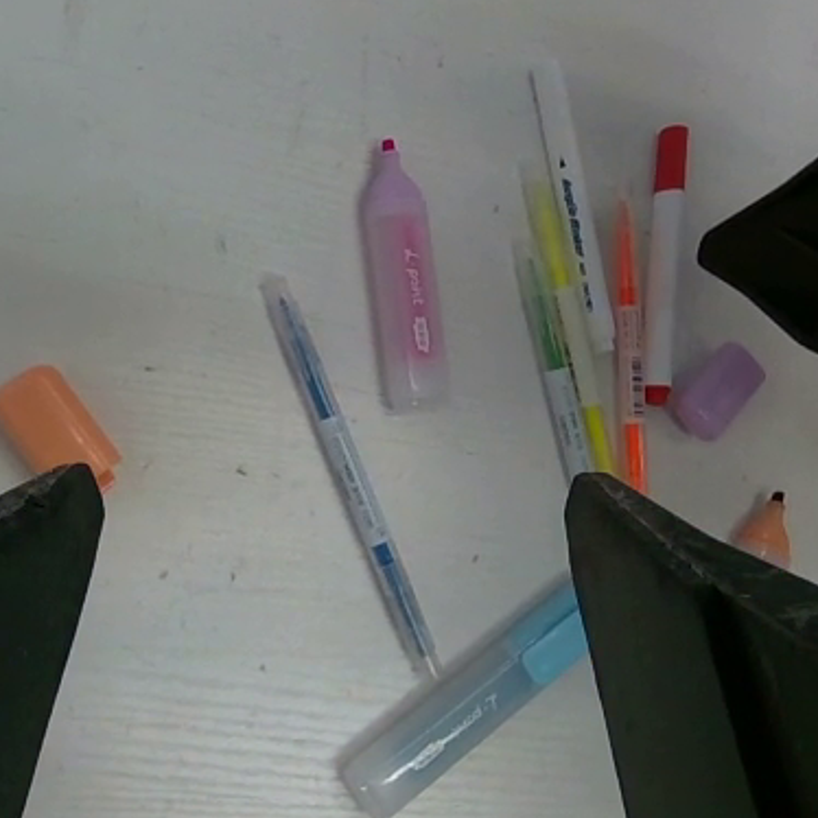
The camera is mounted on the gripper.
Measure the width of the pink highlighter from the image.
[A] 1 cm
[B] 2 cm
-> B
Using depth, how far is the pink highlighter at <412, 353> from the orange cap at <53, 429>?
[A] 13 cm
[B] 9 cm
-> A
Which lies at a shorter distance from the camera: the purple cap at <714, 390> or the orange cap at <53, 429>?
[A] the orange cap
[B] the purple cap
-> A
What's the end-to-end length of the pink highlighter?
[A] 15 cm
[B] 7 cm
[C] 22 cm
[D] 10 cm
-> D
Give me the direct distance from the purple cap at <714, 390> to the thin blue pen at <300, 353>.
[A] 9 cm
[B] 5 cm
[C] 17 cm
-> C
